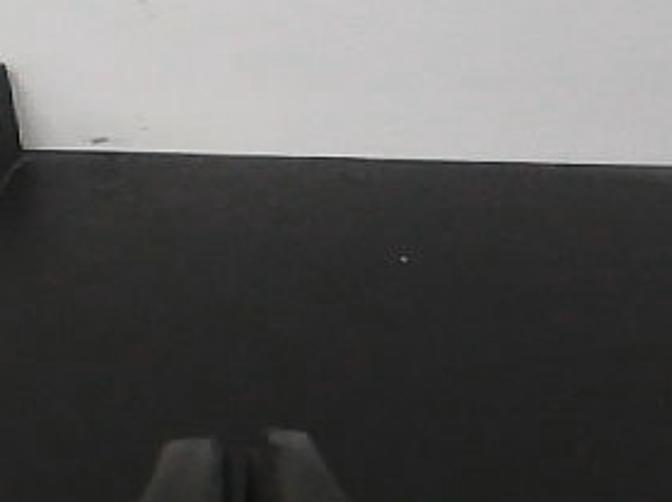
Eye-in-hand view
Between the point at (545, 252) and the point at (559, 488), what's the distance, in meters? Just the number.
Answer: 0.205
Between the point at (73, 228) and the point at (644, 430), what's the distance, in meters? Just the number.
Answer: 0.373
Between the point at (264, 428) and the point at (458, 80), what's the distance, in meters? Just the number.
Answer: 0.317
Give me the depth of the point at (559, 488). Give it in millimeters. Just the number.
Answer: 555
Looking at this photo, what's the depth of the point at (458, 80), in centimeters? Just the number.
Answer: 80.4
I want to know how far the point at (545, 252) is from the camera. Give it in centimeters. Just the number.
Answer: 72.8
